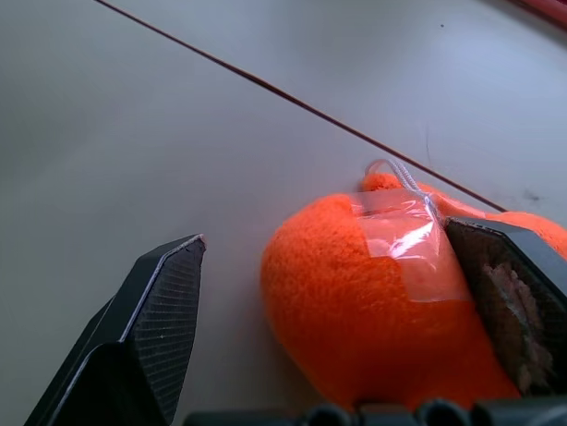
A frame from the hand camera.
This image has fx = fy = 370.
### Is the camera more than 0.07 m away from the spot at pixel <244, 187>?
Yes.

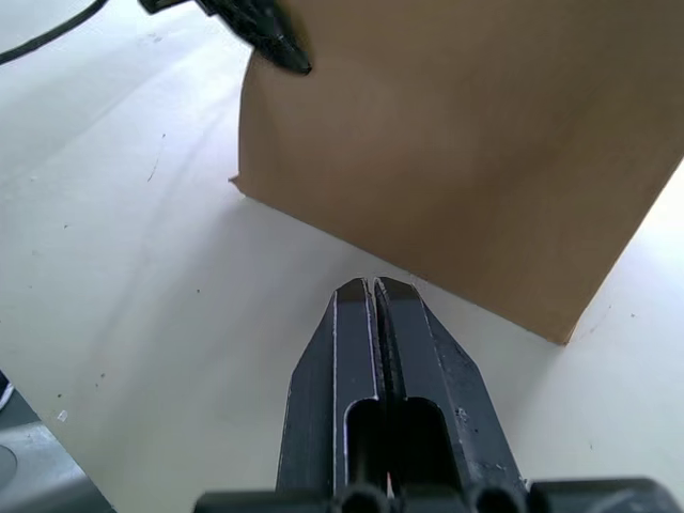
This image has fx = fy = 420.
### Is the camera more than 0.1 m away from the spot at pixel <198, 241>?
Yes.

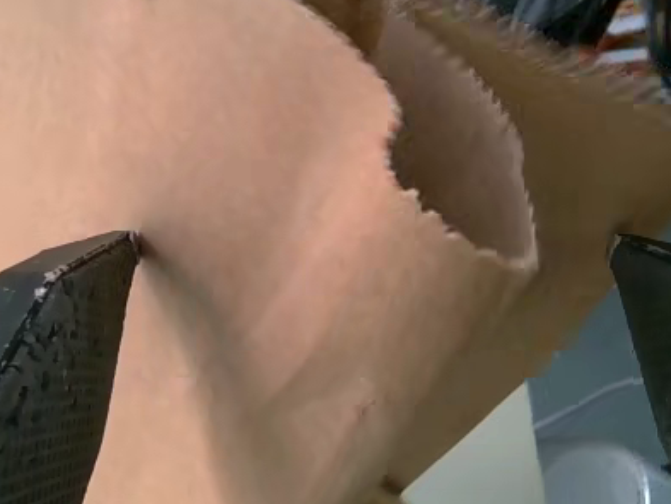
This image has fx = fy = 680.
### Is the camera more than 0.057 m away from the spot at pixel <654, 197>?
Yes.

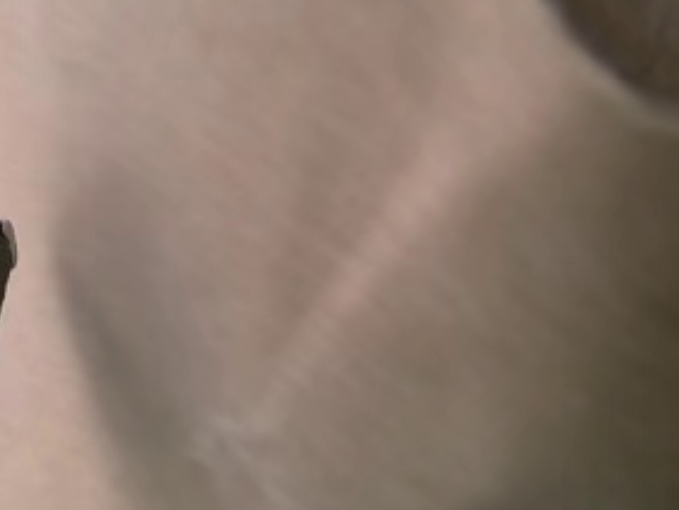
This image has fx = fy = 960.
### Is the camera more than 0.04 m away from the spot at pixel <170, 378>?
Yes.

